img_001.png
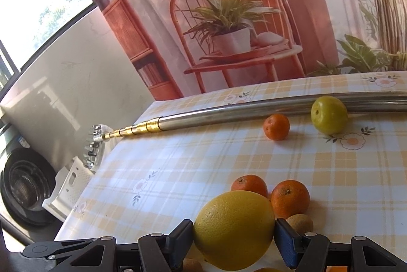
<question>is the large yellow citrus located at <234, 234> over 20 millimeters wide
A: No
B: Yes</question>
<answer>B: Yes</answer>
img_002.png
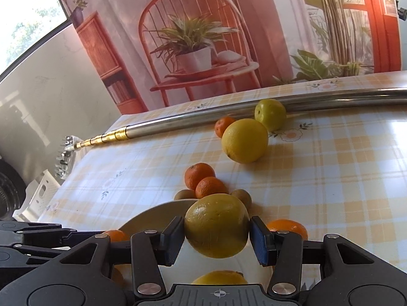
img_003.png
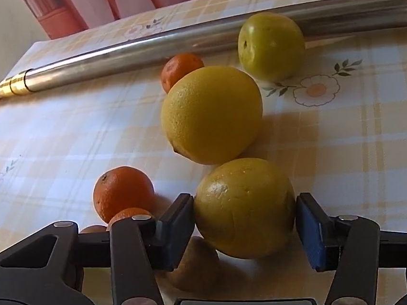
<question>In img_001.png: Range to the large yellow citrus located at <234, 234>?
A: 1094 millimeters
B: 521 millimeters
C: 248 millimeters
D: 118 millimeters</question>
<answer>D: 118 millimeters</answer>
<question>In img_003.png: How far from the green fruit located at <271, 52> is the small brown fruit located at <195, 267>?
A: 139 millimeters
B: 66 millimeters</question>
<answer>A: 139 millimeters</answer>
